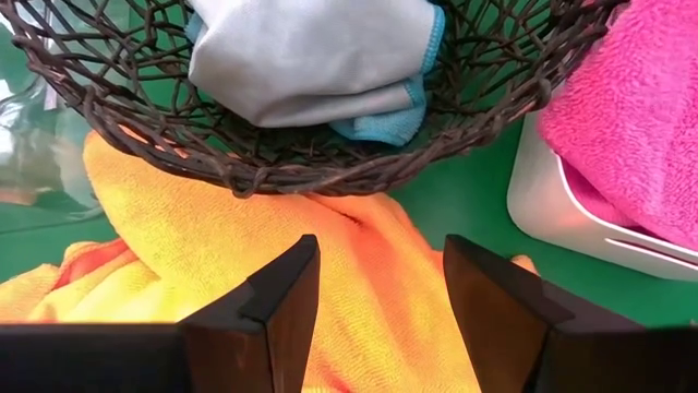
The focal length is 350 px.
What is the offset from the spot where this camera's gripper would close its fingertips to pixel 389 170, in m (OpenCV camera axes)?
(0.005, -0.028, 0.025)

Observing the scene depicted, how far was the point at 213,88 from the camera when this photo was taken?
0.670 ft

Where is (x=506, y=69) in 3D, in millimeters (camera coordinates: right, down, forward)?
(104, -84, 230)

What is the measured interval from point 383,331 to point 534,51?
192 millimetres

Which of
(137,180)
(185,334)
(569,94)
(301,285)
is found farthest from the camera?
(137,180)

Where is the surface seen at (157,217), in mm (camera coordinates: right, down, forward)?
(-107, 12, 196)

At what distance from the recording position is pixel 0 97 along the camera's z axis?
27.0 cm

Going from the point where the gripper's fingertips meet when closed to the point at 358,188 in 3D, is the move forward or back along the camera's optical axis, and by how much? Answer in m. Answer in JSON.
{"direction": "forward", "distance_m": 0.025}

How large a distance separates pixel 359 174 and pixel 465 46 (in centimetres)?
17.9

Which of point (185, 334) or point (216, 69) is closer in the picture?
point (185, 334)

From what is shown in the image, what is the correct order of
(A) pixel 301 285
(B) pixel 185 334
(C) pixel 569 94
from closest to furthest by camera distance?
(B) pixel 185 334 < (A) pixel 301 285 < (C) pixel 569 94

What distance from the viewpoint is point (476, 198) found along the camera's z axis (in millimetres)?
244

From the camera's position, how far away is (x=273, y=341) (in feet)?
0.193

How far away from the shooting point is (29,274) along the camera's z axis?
220 millimetres

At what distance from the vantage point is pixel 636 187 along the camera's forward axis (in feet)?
0.564

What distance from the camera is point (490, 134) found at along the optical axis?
5.54 inches

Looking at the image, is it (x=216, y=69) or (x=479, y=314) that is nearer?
(x=479, y=314)

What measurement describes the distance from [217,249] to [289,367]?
0.456 feet

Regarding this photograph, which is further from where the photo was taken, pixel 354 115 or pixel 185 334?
pixel 354 115

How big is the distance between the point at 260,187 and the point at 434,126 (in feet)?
0.484

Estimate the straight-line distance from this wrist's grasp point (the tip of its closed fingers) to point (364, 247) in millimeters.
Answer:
108

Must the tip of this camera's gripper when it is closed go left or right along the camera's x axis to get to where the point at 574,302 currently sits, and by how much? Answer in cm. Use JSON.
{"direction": "right", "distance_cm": 3.1}

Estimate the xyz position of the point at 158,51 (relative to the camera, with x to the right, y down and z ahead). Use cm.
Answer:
(-13.3, -10.2, 24.5)

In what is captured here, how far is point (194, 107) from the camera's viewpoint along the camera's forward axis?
238mm

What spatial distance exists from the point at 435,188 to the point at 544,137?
8.2 centimetres

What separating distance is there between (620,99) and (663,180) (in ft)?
0.171

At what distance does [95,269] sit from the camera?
0.679 feet
